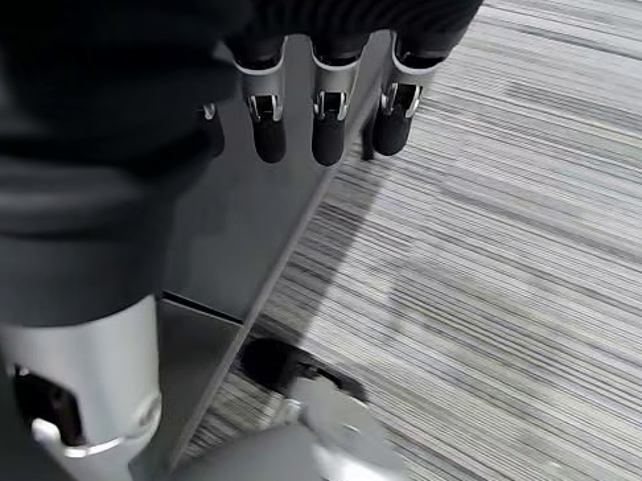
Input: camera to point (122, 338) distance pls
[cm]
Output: Point (122, 338) sits about 7.5 centimeters away.
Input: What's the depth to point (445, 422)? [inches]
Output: Point (445, 422) sits about 21.5 inches away.
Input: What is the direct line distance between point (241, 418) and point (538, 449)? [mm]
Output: Straight line: 386 millimeters.
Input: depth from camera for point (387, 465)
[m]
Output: About 0.244 meters.
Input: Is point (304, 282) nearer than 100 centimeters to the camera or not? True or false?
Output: True.
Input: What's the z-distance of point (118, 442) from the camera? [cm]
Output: Point (118, 442) sits about 9.5 centimeters away.
